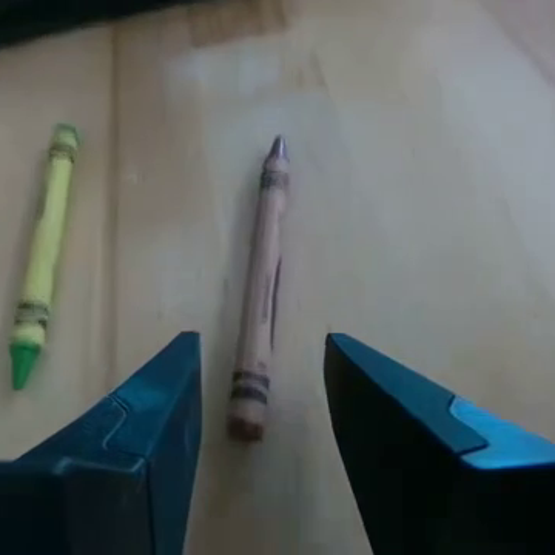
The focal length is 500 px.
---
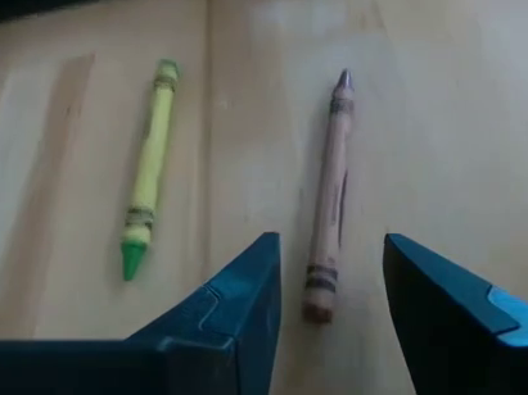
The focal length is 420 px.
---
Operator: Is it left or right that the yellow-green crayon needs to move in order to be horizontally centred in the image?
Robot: right
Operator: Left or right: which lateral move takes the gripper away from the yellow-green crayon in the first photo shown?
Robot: right
